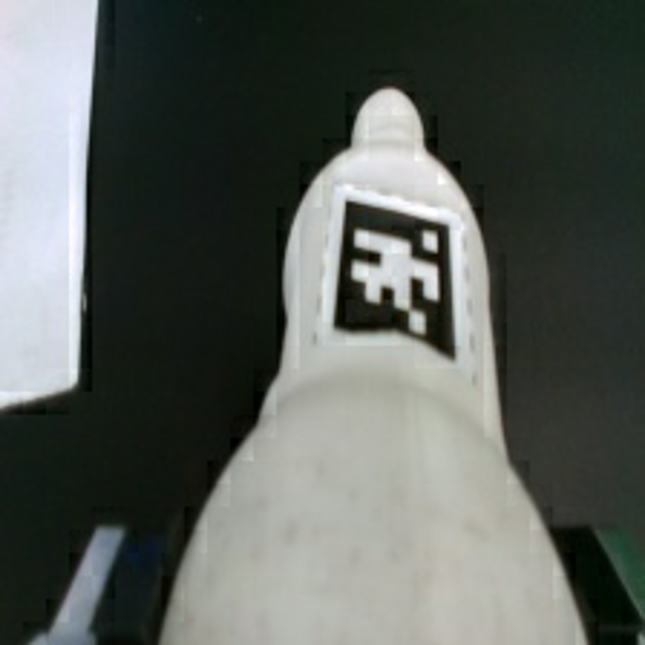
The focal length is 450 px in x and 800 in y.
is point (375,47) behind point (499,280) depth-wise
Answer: yes
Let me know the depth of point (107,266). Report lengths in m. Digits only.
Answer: 0.130
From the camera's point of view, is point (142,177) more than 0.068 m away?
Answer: yes
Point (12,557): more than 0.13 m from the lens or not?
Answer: no
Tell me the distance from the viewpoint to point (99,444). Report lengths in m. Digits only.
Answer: 0.111
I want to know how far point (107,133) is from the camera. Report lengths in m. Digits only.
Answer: 0.149
